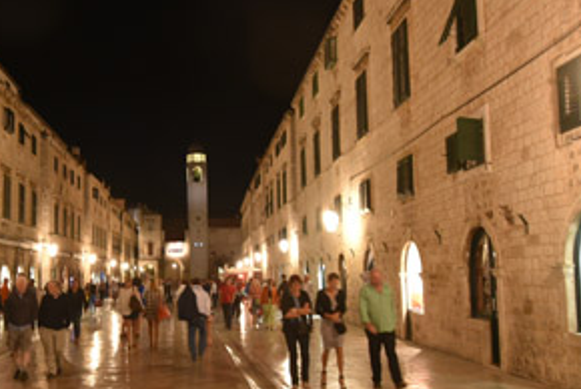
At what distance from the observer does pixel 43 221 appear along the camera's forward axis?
32.9 metres

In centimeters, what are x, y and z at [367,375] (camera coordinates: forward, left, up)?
(1168, -124, -309)

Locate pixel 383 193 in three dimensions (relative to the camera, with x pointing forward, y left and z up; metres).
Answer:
(19.00, -2.39, -0.01)

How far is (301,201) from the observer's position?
3240 cm

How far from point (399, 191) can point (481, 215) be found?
4.61m

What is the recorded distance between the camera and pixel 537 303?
10.9 meters

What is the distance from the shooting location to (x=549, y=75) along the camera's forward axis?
10.6m

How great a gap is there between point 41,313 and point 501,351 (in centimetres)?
804

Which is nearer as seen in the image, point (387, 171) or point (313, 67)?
point (387, 171)

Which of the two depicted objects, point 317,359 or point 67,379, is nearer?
point 67,379

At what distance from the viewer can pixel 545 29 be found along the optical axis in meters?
10.8

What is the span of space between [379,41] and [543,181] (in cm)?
962

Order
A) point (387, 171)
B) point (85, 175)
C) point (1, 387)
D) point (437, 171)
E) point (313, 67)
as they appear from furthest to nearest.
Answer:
1. point (85, 175)
2. point (313, 67)
3. point (387, 171)
4. point (437, 171)
5. point (1, 387)

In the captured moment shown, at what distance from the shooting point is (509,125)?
11916 mm

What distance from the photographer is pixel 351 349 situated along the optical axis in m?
15.9

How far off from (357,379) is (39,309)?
223 inches

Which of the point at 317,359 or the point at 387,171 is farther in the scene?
the point at 387,171

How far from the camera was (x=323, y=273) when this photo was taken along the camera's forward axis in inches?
1033

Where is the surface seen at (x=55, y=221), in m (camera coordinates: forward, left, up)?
(35.90, 13.20, -1.52)

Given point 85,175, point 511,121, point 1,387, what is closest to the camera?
point 1,387

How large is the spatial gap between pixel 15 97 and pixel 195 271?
42.7 metres

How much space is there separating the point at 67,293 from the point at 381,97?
1039 cm

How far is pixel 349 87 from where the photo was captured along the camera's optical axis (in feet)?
75.7
